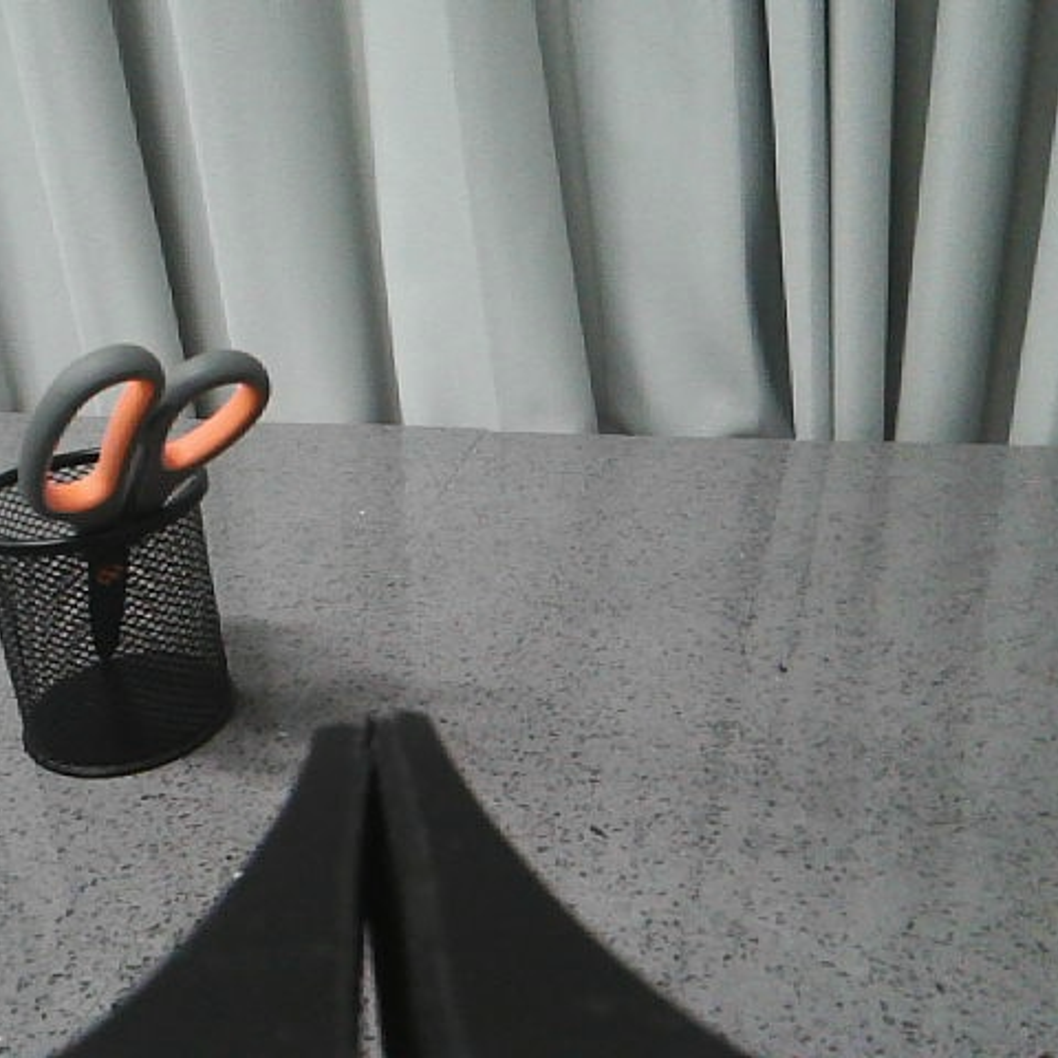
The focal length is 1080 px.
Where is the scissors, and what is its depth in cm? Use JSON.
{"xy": [142, 472], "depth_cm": 33.6}
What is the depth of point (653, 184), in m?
0.643
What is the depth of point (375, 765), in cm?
10.0
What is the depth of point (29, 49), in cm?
68.2
